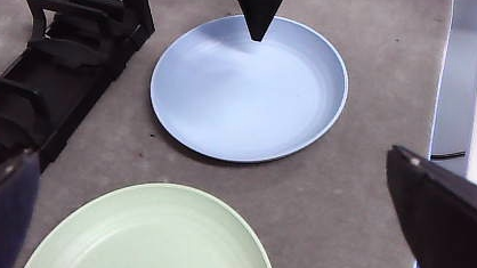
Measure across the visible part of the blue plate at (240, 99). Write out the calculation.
Real size: about 19.9 cm
Edges: (151, 88), (347, 88)
Size in the image = 347 - 151 = 196 px
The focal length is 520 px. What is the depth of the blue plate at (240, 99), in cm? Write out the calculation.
Distance = focal length * real size / size in the image = 520 * 19.9 / 196 = 52.8 cm
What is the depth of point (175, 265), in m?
0.42
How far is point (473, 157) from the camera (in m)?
0.47
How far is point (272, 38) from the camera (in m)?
0.59
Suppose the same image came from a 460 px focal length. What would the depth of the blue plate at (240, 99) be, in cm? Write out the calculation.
Distance = focal length * real size / size in the image = 460 * 19.9 / 196 = 46.7 cm
